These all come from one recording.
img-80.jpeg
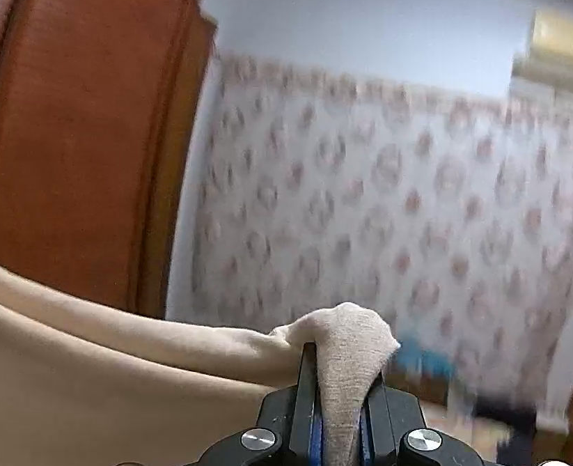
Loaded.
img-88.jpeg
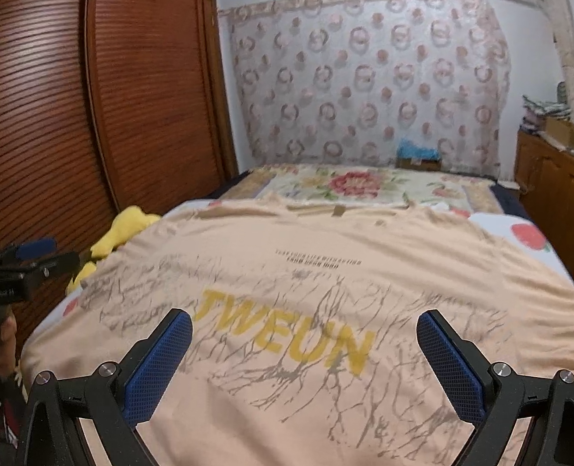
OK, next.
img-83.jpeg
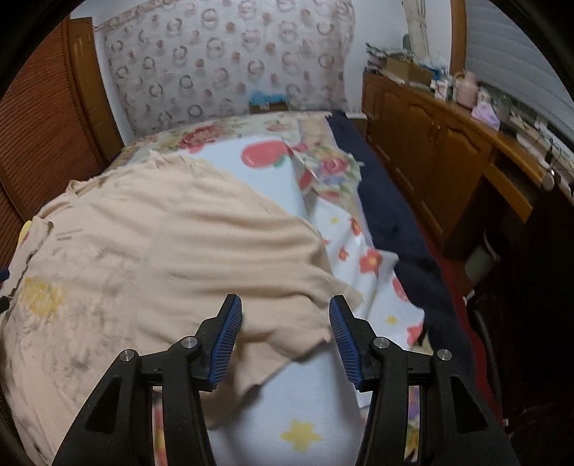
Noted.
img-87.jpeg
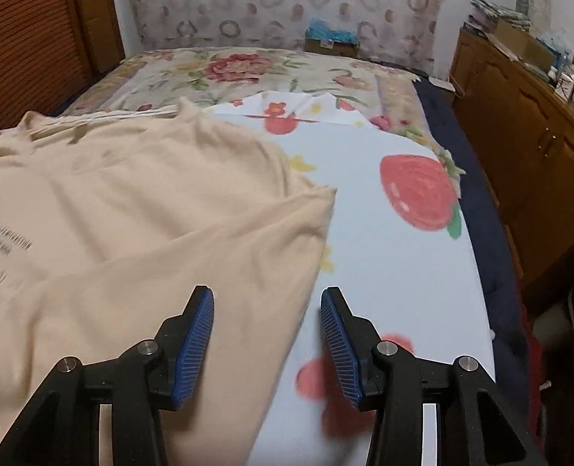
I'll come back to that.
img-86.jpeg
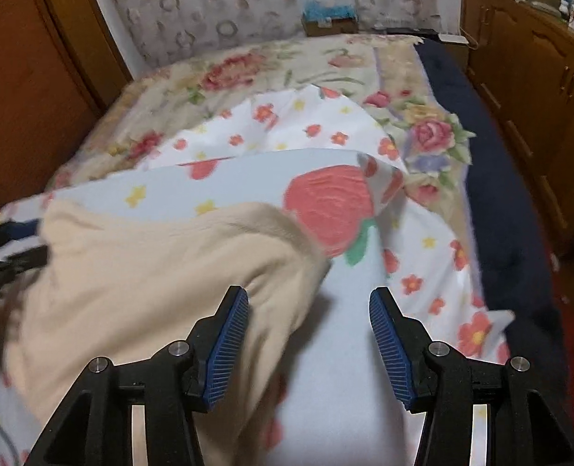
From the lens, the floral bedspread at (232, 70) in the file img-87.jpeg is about 2.8ft away.
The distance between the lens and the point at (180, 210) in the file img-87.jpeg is 0.5ft.
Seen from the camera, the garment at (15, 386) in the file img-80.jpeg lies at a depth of 0.4ft.
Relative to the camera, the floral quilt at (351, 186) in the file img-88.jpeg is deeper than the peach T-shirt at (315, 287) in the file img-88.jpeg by 3.0ft.
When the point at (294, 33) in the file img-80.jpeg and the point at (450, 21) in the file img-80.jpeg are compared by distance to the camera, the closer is the point at (450, 21) in the file img-80.jpeg.
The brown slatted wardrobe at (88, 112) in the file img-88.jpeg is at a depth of 2.1ft.
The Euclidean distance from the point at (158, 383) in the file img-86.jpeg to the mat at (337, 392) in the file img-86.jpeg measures 0.4ft.
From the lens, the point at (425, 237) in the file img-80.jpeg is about 6.6ft away.
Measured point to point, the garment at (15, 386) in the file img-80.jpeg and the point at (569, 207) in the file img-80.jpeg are 7.0ft apart.
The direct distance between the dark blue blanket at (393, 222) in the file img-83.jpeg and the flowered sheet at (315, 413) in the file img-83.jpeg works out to 1.7ft.
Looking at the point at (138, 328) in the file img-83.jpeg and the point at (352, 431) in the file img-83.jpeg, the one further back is the point at (138, 328) in the file img-83.jpeg.
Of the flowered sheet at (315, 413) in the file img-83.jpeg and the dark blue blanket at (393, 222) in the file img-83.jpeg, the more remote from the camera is the dark blue blanket.
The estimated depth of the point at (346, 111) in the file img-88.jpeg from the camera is 6.0ft.
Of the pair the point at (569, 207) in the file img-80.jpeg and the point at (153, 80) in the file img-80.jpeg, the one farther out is the point at (569, 207) in the file img-80.jpeg.
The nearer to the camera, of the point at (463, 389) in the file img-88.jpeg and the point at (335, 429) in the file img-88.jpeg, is the point at (463, 389) in the file img-88.jpeg.
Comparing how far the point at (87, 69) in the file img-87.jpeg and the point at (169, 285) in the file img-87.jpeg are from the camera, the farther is the point at (87, 69) in the file img-87.jpeg.
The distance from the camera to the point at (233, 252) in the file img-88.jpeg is 1.3ft.
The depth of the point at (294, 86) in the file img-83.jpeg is 4.9ft.
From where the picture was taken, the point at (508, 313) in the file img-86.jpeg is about 1.2ft away.
